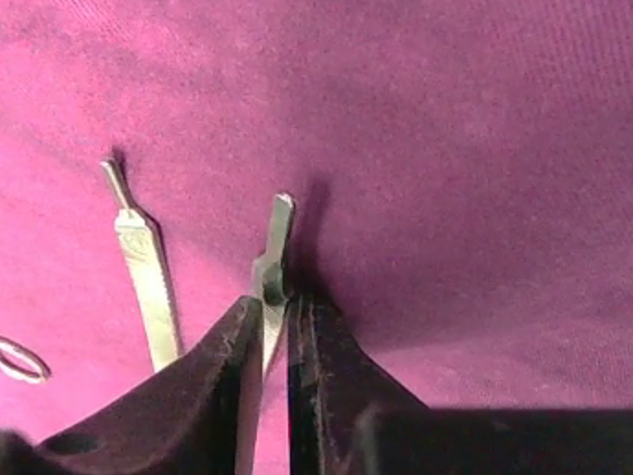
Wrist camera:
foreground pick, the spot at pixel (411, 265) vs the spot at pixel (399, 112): spot at pixel (399, 112)
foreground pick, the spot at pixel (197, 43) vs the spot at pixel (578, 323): spot at pixel (197, 43)
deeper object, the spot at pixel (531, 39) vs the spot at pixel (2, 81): spot at pixel (2, 81)
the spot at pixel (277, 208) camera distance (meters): 0.118
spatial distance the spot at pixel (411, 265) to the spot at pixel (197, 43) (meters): 0.051
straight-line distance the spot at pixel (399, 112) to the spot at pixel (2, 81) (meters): 0.069
